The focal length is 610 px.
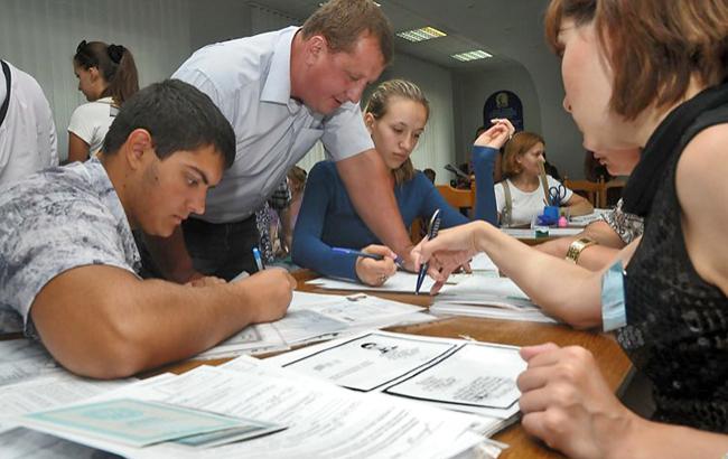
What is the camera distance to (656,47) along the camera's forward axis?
1.99 feet

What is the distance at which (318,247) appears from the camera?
157cm

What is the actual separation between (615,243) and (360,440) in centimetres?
123

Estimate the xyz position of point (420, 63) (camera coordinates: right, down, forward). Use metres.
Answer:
(0.83, -2.45, 8.95)

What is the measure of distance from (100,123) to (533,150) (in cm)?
240

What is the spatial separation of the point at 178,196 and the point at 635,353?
2.48 feet

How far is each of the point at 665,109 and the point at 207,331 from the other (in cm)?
64

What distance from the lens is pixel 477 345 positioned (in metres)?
0.86

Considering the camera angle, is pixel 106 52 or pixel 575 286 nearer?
pixel 575 286

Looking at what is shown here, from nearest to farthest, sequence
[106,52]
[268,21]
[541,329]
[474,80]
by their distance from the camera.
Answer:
1. [541,329]
2. [106,52]
3. [268,21]
4. [474,80]

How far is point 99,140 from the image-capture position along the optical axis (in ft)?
8.99

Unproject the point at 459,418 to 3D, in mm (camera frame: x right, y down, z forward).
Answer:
(91, 180, 580)

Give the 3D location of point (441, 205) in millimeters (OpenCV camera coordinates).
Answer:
(273, -84, 2131)

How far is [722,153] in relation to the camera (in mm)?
498

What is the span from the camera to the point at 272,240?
9.71 feet

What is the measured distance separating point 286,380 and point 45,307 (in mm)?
335

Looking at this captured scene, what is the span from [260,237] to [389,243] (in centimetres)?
53

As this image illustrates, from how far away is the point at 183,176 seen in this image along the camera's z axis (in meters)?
1.04

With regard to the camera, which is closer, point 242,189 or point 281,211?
point 242,189

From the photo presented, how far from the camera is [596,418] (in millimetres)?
541

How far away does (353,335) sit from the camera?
93 centimetres

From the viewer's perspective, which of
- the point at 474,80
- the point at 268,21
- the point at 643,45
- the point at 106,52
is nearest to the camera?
the point at 643,45

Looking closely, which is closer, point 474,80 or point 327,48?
point 327,48
